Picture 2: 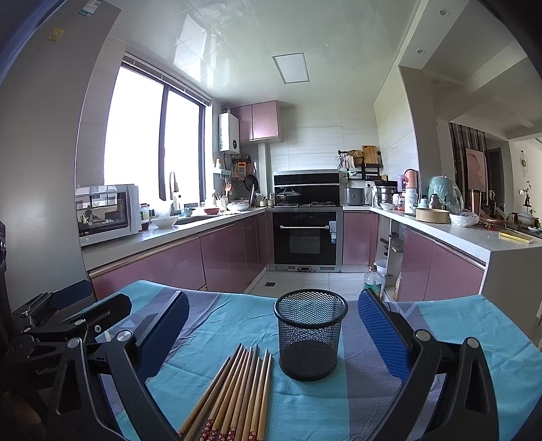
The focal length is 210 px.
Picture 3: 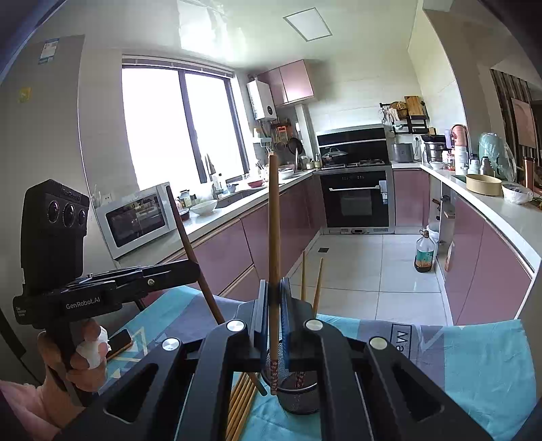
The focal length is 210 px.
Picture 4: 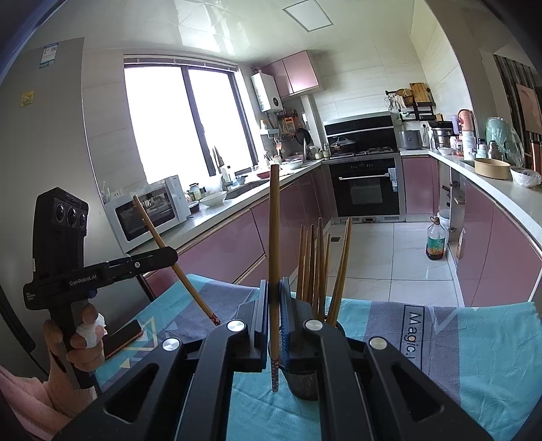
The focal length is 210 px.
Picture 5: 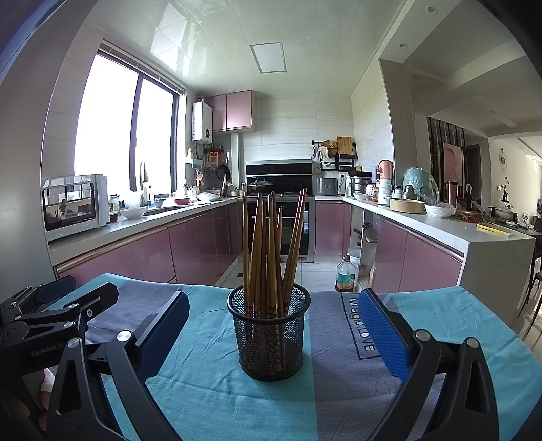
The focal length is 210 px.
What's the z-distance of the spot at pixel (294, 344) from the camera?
0.20 meters
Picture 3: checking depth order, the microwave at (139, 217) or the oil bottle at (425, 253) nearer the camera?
the microwave
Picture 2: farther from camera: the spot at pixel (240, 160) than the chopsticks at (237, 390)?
yes
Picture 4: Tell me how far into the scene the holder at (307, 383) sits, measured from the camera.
0.19 meters
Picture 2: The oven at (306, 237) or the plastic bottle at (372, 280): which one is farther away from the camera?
the oven
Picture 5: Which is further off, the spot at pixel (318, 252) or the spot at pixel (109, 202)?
the spot at pixel (318, 252)
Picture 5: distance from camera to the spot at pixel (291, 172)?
2.62 meters
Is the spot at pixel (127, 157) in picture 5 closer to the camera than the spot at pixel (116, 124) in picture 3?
no
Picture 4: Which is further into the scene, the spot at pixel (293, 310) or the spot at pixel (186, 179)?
the spot at pixel (186, 179)
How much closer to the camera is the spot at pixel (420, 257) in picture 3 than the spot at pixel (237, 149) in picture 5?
1.34 meters
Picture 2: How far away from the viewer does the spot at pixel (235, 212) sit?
1.84 meters
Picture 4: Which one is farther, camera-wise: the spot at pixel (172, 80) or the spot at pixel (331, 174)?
the spot at pixel (331, 174)
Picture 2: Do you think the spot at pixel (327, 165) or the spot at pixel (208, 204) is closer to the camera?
the spot at pixel (208, 204)
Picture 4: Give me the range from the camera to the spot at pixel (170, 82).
1.30 meters
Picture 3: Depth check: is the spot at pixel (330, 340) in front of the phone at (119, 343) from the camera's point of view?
yes
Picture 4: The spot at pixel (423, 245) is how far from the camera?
1.51 meters
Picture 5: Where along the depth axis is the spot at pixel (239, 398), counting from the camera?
0.17 meters
